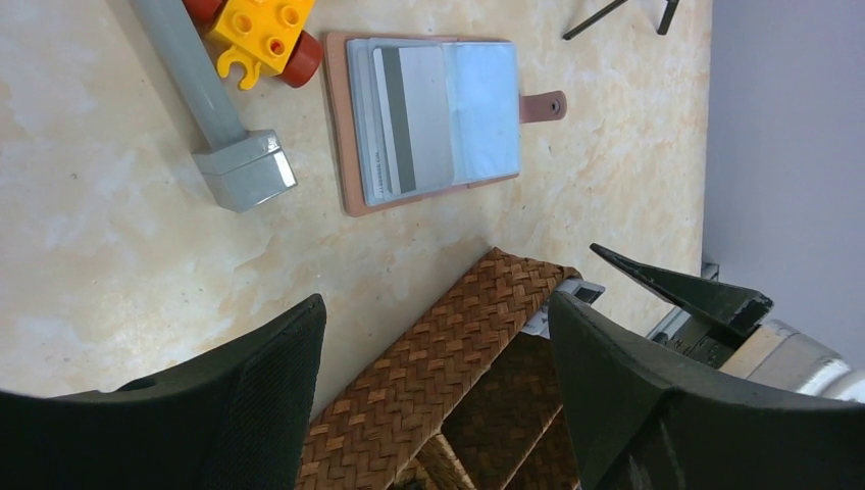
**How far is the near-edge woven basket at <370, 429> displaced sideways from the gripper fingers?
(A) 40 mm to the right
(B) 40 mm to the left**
(B) 40 mm to the left

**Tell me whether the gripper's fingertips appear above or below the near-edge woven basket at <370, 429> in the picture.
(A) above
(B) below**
(A) above

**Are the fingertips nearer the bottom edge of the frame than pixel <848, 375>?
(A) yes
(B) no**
(B) no

